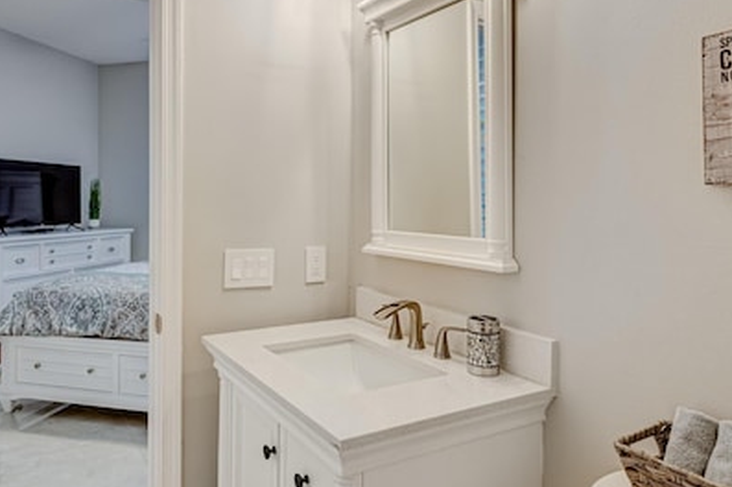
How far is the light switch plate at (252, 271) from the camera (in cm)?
188.0
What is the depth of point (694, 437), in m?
0.943
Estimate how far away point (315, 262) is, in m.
2.012
